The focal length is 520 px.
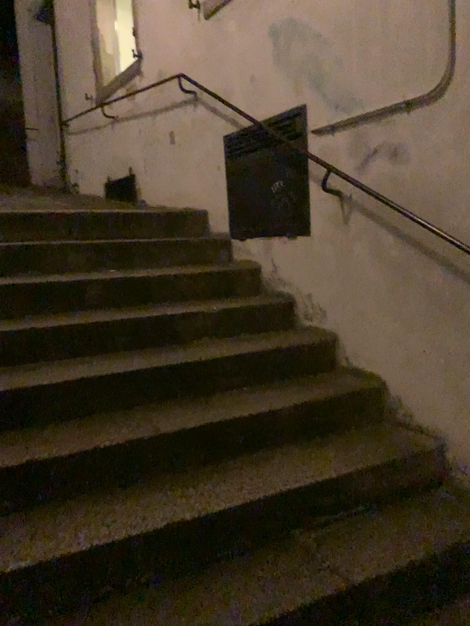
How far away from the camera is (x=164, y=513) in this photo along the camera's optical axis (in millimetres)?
1611

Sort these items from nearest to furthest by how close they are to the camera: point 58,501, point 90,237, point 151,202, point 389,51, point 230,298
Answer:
point 58,501 < point 389,51 < point 230,298 < point 90,237 < point 151,202

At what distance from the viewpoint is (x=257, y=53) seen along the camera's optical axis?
2826 mm

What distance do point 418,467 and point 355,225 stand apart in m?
1.05

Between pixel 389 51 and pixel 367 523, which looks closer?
pixel 367 523

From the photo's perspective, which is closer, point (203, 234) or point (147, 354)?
point (147, 354)

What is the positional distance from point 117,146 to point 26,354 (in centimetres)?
311

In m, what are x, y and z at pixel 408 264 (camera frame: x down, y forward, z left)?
(-0.17, 2.09, -0.70)

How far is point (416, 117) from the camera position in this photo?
1.98 metres

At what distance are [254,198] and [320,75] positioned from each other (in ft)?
2.52

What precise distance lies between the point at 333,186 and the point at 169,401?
123 cm

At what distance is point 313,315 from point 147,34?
288 centimetres

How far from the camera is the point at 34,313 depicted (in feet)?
7.89

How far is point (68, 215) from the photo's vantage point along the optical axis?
3334 mm

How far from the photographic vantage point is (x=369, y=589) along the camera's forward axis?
5.12 feet

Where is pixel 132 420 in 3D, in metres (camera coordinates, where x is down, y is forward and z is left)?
(0.43, 1.95, 0.38)

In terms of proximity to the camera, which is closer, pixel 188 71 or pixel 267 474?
pixel 267 474

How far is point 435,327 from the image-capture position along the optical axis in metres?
2.01

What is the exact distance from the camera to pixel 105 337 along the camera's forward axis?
2.36 m

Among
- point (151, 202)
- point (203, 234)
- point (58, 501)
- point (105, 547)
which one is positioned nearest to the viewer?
point (105, 547)

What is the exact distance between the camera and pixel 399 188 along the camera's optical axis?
2.09 m

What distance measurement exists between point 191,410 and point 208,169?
1872 mm

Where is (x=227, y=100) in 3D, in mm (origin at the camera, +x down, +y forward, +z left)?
(-1235, 3119, 38)
